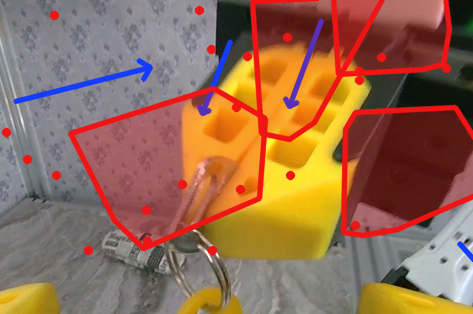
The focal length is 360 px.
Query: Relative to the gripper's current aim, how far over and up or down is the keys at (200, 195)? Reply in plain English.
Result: I'd say 0.002 m to the left and 0.031 m up.
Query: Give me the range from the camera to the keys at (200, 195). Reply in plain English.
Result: It's roughly 0.083 m from the lens.
